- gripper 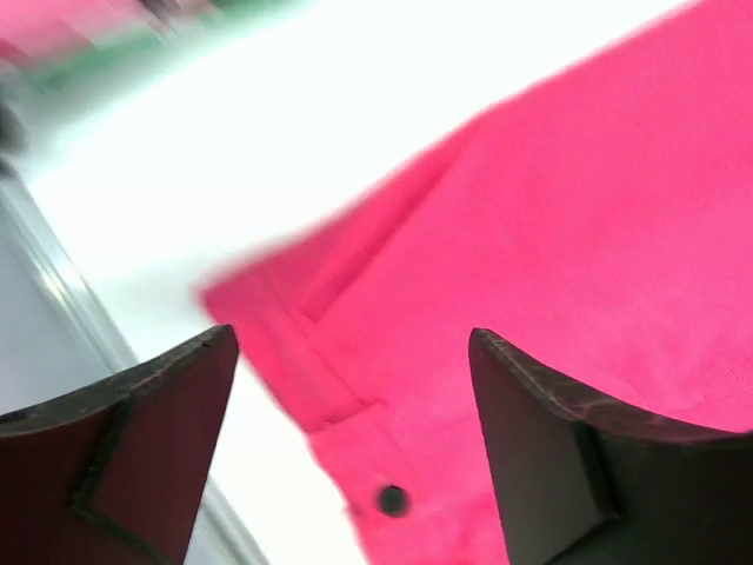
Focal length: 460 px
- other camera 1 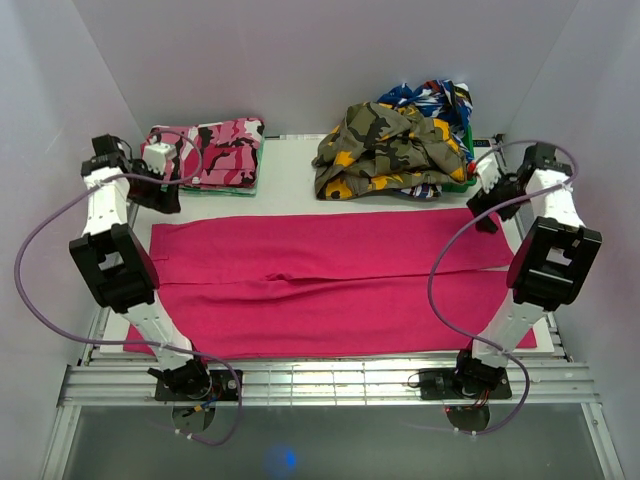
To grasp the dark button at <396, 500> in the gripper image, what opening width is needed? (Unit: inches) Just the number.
0.8
